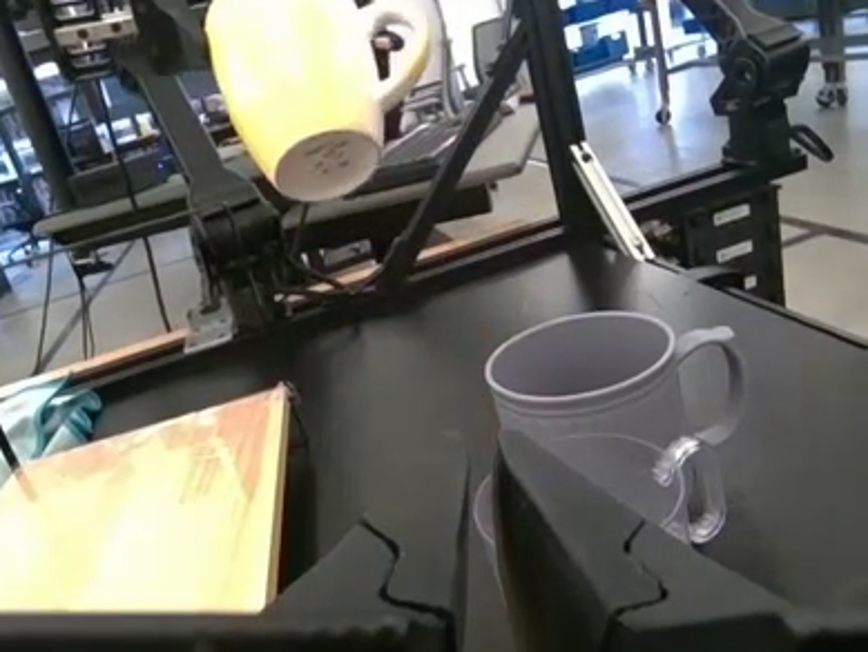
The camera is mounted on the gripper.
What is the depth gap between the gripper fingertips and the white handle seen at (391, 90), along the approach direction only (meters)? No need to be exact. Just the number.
0.30

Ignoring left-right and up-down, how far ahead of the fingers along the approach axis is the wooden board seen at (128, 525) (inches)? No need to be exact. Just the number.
10

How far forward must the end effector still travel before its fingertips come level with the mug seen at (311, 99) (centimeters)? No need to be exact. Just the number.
27

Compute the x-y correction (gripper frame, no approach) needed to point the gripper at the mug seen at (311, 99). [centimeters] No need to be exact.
left by 6; up by 5

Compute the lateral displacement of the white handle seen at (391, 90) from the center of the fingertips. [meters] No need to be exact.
left by 0.02

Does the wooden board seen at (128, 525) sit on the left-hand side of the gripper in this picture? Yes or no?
Yes.

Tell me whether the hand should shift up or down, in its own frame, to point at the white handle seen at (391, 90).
up

